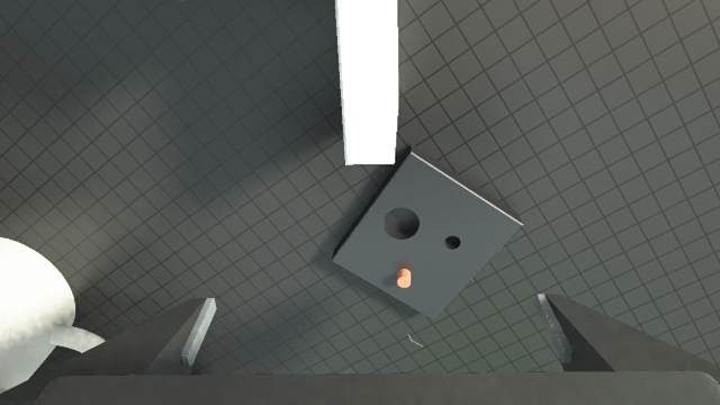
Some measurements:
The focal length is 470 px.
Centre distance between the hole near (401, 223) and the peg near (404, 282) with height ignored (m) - 0.025 meters
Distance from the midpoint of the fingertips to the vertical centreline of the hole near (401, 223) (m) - 0.009 meters
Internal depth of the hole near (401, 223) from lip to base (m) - 0.008 meters
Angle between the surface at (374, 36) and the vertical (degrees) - 90 degrees
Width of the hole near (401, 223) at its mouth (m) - 0.015 meters
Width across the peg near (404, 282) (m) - 0.006 meters
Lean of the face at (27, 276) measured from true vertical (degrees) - 4 degrees
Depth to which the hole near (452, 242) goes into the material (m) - 0.006 meters
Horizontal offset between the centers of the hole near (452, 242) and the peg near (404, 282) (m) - 0.026 meters
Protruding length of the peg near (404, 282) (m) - 0.006 meters
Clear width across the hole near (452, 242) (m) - 0.007 meters
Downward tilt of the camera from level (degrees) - 64 degrees
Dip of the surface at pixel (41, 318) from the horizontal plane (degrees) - 87 degrees
